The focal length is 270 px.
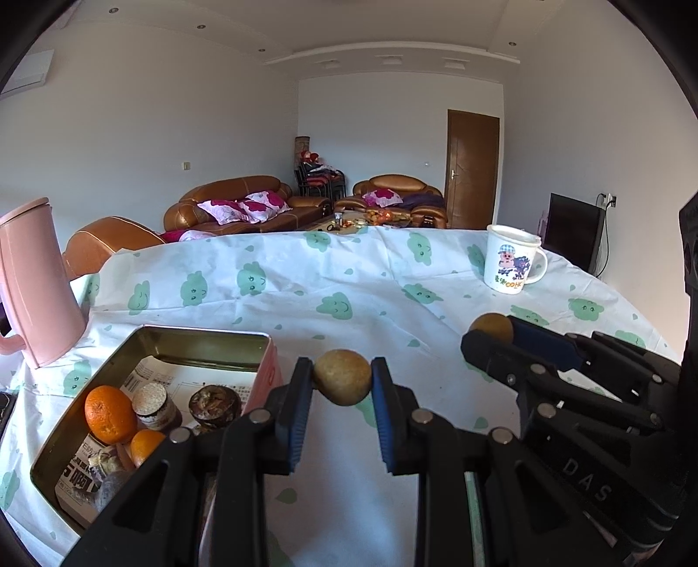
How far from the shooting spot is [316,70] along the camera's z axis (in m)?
3.236

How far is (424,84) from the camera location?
10.319 ft

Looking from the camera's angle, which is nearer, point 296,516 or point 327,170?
point 296,516

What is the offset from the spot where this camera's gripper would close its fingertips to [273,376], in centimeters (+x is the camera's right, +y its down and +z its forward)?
(-5.1, 2.3, 5.9)

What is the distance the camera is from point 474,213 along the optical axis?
12.648 ft

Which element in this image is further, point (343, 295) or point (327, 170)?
point (327, 170)

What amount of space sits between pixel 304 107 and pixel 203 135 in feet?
7.725

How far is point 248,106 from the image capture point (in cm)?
281.3

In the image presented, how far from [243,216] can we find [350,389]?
254.4 cm

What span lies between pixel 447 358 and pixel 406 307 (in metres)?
0.099

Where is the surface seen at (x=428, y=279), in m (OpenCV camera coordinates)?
(0.140, -0.031, 0.414)

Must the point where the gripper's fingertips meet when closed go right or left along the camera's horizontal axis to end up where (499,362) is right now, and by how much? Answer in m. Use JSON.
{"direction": "right", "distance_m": 0.071}

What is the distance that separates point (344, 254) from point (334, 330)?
15.9 centimetres

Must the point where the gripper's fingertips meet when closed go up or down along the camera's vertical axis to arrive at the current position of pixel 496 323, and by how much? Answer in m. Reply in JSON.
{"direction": "up", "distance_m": 0.021}

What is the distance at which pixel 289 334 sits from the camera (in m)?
0.280

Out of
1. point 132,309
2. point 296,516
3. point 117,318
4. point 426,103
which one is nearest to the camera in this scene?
point 296,516

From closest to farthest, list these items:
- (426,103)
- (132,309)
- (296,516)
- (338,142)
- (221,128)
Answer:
1. (296,516)
2. (132,309)
3. (221,128)
4. (426,103)
5. (338,142)

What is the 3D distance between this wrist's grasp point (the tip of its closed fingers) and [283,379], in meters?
0.111

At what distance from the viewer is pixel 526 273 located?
0.358 m

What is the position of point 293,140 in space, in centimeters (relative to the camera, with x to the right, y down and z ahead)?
(-83.7, -274.4, 399.2)

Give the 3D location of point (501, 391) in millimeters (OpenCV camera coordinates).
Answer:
(144, 83, 199)

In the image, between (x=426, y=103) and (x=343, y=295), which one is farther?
(x=426, y=103)

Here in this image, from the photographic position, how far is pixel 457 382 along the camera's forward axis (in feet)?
0.708

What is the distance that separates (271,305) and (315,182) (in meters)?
3.935

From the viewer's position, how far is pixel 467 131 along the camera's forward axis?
10.887 feet

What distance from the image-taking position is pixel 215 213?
2.181 metres

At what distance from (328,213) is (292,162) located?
1407mm
